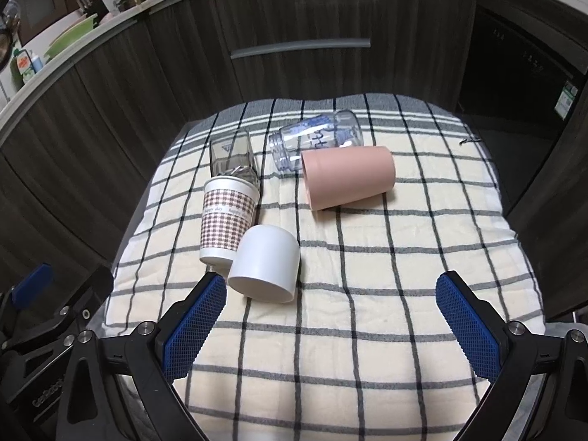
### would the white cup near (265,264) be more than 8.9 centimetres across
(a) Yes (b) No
(b) No

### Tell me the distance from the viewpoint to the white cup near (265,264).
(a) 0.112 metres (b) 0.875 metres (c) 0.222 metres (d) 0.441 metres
(c) 0.222 metres

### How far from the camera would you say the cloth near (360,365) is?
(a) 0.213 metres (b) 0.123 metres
(a) 0.213 metres

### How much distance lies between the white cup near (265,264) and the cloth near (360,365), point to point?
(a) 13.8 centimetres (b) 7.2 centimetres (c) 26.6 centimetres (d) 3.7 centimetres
(a) 13.8 centimetres

